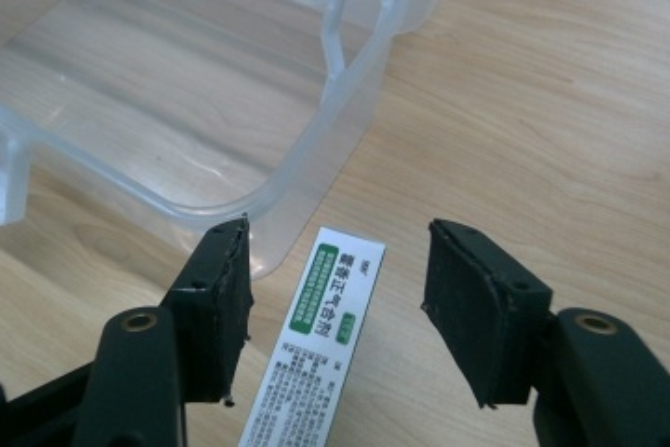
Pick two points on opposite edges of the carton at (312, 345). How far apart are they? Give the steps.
Real size ≈ 2.6 cm
Endpoints: (280, 334), (350, 359)
Size in pixels = √((350 − 280)² + (359 − 334)²) = 74 px
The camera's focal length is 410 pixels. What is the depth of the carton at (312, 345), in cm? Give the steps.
Distance from the camera = focal length × real size ÷ size in pixels = 410 × 2.6 ÷ 74 = 14.4 cm
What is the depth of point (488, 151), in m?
0.289
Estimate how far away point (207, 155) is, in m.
0.290
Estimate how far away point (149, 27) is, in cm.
34.7
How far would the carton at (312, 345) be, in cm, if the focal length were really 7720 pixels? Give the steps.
Distance from the camera = focal length × real size ÷ size in pixels = 7720 × 2.6 ÷ 74 = 271.2 cm
